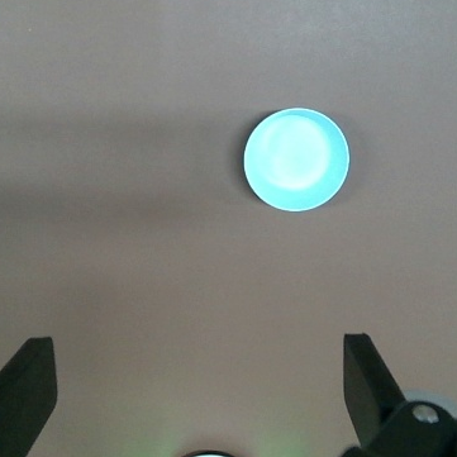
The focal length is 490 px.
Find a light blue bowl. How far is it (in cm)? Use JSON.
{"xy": [298, 153], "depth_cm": 58.7}
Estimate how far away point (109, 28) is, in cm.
56.4
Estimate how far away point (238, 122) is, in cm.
58.6
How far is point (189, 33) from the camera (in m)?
0.564
